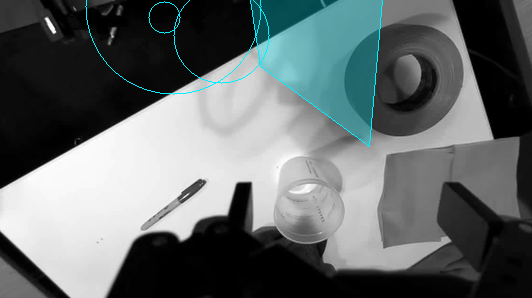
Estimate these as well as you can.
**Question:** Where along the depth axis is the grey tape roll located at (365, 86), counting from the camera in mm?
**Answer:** 493

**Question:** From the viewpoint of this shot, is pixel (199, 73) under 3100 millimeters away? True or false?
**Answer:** True.

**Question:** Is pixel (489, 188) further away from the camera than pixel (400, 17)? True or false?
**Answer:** True.

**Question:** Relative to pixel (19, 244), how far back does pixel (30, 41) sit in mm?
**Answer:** 645

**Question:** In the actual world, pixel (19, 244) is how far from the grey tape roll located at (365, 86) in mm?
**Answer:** 610

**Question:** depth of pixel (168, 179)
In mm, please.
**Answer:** 552

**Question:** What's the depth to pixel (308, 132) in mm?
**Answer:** 535

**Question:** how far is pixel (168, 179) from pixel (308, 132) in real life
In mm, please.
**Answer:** 232

